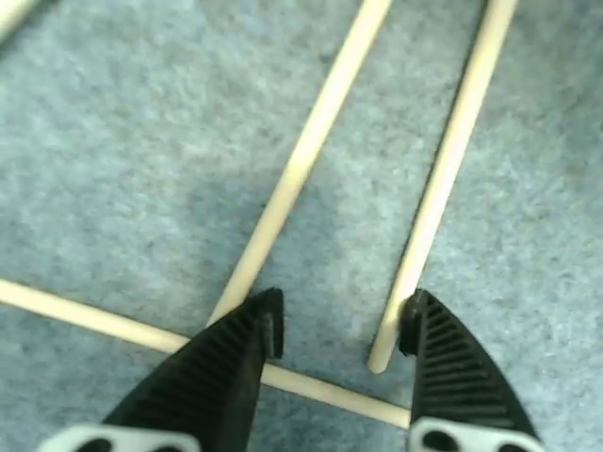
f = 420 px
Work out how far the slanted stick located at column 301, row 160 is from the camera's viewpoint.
Maybe 4.7 in.
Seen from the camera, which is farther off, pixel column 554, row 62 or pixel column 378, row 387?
The farther one is pixel column 378, row 387.
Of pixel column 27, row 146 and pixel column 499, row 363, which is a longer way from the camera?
Pixel column 499, row 363 is the farther one.
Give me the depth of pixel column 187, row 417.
About 3.3 in from the camera.
